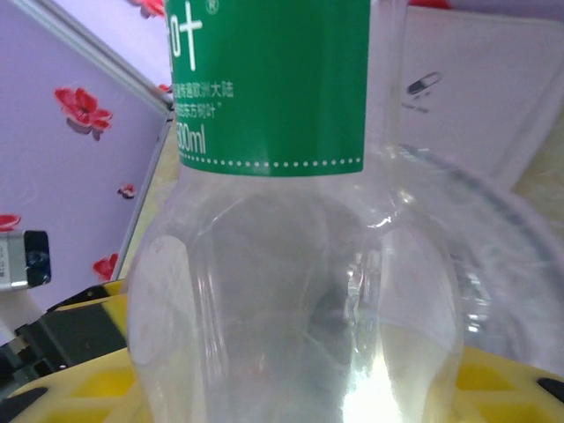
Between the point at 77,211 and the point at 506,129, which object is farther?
the point at 77,211

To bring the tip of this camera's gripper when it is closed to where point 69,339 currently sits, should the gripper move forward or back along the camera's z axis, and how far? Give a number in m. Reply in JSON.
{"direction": "forward", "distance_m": 0.103}

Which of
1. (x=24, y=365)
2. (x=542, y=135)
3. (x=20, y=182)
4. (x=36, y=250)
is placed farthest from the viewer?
(x=20, y=182)

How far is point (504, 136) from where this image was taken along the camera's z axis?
0.341 m

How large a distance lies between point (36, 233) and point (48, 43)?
0.547 m

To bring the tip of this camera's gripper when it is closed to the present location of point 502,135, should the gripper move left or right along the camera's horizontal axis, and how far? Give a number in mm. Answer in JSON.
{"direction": "right", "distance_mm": 218}

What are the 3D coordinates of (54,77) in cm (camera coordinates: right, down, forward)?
(-43.3, -25.2, 63.7)

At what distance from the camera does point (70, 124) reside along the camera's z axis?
0.667 metres

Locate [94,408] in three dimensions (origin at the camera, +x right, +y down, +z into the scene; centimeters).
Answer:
(-3.3, 3.4, 5.8)

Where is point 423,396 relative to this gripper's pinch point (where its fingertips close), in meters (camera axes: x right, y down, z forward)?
(0.023, -0.003, -0.032)

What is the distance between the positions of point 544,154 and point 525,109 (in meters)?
0.095

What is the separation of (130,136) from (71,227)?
239 millimetres

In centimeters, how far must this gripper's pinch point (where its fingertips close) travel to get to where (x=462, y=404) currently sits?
4.6

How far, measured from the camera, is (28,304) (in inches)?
10.16

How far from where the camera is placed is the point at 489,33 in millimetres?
384

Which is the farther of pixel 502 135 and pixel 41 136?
pixel 41 136

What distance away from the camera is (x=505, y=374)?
6.4 centimetres

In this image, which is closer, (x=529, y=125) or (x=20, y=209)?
(x=529, y=125)

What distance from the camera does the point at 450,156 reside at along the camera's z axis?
36.0 cm

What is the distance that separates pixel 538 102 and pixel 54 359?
45.4 centimetres

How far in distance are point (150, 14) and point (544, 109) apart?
592 mm

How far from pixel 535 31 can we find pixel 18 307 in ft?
1.779

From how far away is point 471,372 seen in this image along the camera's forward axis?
0.227 ft

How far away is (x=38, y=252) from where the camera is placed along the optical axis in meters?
0.260

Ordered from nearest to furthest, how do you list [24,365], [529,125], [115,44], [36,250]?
[24,365] < [36,250] < [529,125] < [115,44]

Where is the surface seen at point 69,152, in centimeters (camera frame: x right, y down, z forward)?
(-42.4, -11.6, 66.9)

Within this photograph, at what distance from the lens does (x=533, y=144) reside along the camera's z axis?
36.8 centimetres
